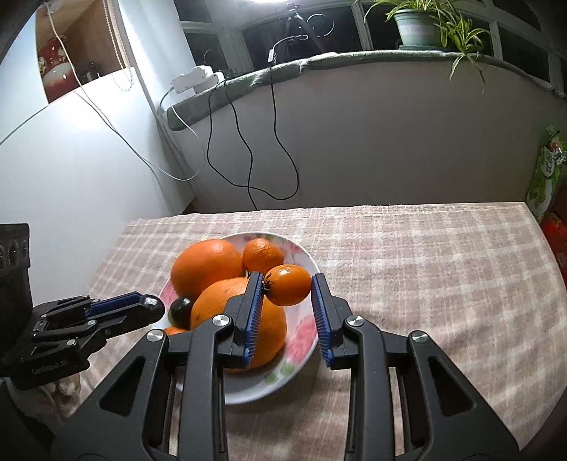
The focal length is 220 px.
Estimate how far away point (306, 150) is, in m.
0.53
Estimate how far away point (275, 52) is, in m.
0.42
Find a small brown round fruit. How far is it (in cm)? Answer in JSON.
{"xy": [288, 282], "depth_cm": 11.3}
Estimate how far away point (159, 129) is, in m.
0.56
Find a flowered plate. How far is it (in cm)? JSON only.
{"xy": [248, 386], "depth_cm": 12.6}
